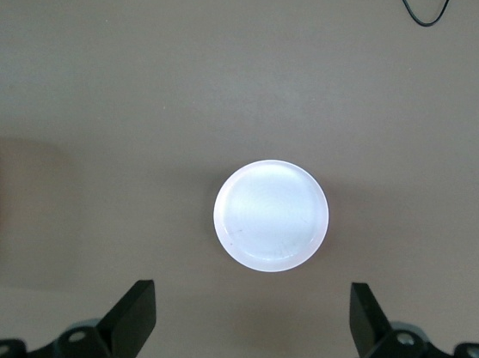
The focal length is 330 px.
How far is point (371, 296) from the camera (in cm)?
13.3
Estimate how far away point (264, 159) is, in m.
0.548
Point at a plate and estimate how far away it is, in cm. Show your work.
Pixel: (270, 207)
Endpoints: (213, 215), (328, 215)
Size in pixels = 328 - 213 = 115 px
True size ≈ 18.5 cm
Distance from the camera = focal length · true size / size in pixels = 330 · 18.5 / 115 = 53.1 cm
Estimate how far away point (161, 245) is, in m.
0.564
